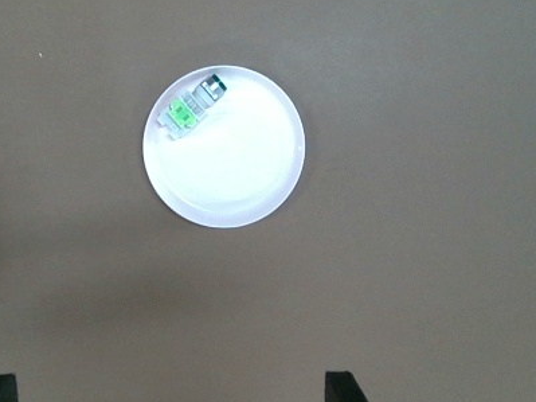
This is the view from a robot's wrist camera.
**Question:** How distant is the green-faced switch located at column 183, row 109 from the pink plate located at column 237, row 170?
**Answer:** About 95 mm

**Question:** How much distance separates the camera from the pink plate?
**Answer:** About 609 mm

**Question:** Does the pink plate measure less than 300 mm from side to side?
**Answer:** Yes

